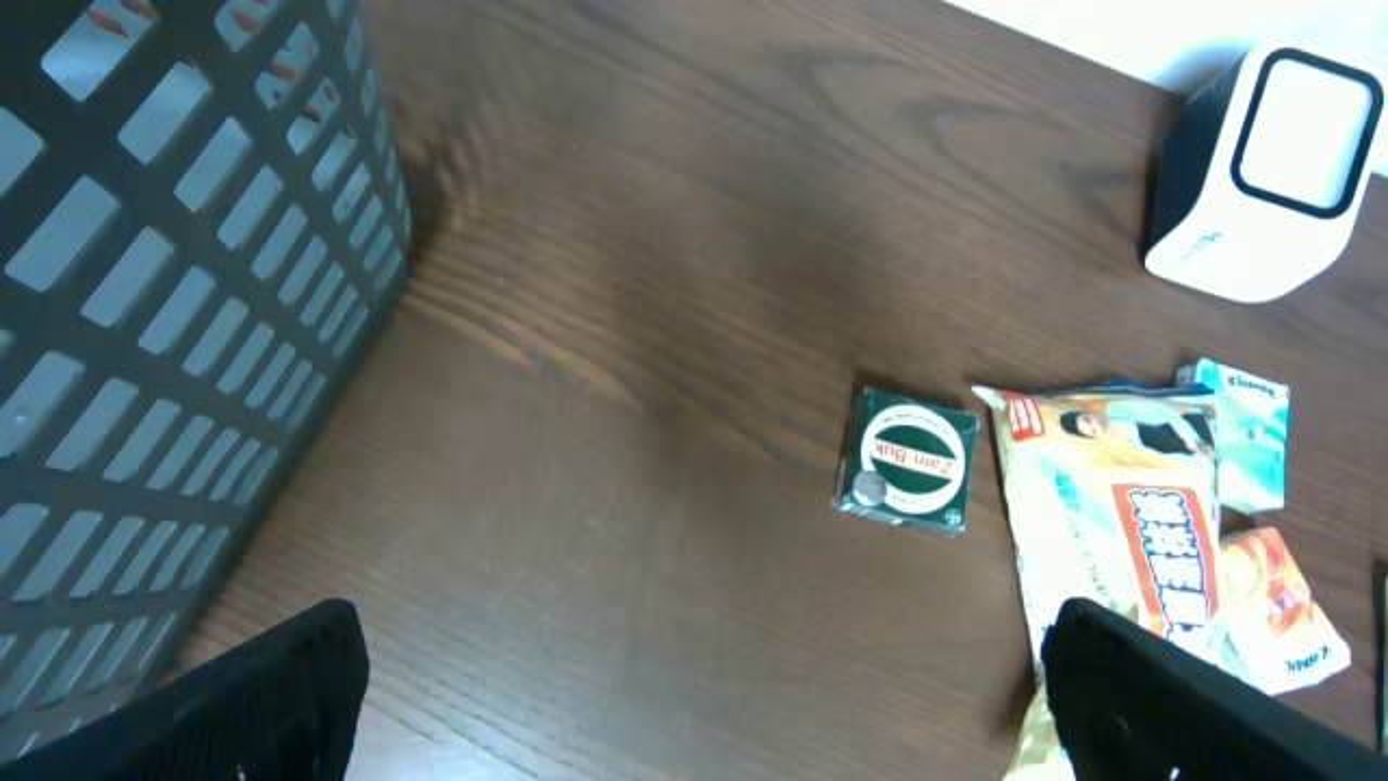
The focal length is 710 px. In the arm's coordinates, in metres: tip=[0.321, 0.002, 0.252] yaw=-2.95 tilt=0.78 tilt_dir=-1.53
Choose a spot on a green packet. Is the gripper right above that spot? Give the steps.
Green packet: at (907, 441)
Going straight down, the gripper lands at: (619, 626)
Error right in the picture ≈ 0.142 m
Error up in the picture ≈ 0.091 m
Picture right, in the arm's axes = (cos(yaw), sin(yaw)) = (cos(-2.95), sin(-2.95)) = (-0.982, -0.190)
Picture up, in the arm's axes = (-sin(yaw), cos(yaw)) = (0.190, -0.982)
Move = error right · picture right + error up · picture up = 0.142 · (-0.982, -0.190) + 0.091 · (0.190, -0.982) = (-0.122, -0.116) m
Goal = tip + move = (0.321, 0.002) + (-0.122, -0.116) = (0.199, -0.114) m
Length of the move = √((-0.122)² + (-0.116)²) = 0.168 m
Lined up (within 0.02 m)? 0.168 ≥ 0.02, so no
